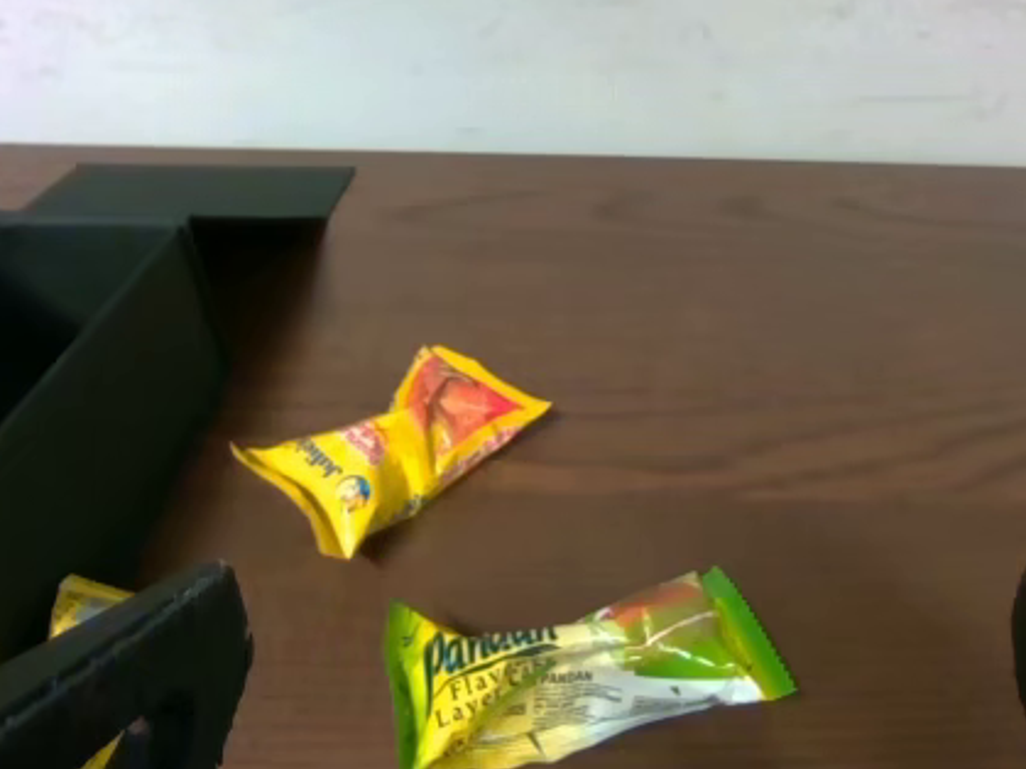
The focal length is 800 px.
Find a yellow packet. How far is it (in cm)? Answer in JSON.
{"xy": [361, 471], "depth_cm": 28.9}
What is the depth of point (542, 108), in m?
0.60
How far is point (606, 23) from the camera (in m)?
0.56
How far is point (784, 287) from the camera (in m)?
0.46
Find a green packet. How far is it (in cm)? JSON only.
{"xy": [517, 696], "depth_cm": 23.1}
